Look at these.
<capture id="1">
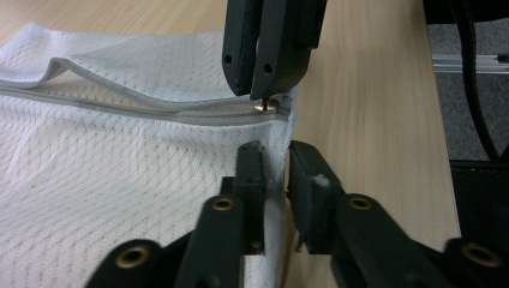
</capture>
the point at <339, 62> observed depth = 0.165 meters
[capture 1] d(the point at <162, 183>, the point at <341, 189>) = 0.086 meters
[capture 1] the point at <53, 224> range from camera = 0.126 meters
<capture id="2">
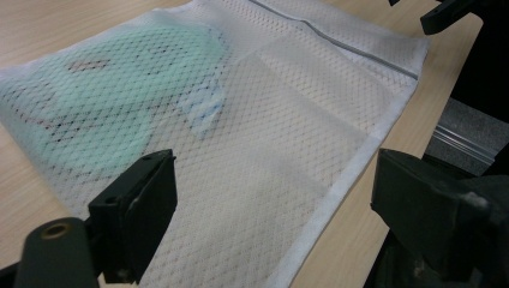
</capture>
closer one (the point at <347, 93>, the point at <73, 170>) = the point at <73, 170>
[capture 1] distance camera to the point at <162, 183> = 0.123 meters
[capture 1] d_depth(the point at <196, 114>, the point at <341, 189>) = 0.080 meters
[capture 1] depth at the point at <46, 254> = 0.118 meters
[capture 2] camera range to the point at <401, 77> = 0.294 meters
